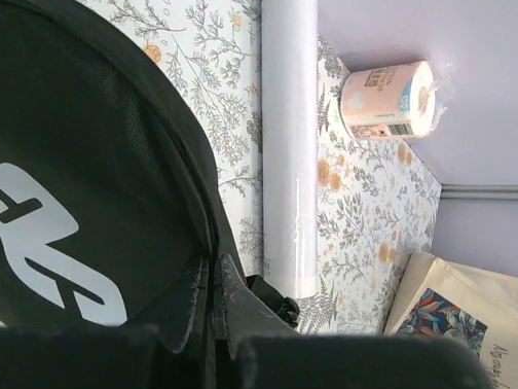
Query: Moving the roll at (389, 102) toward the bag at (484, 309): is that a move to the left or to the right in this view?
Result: Right
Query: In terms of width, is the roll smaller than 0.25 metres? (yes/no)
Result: Yes
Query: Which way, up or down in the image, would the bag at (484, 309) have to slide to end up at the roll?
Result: Up
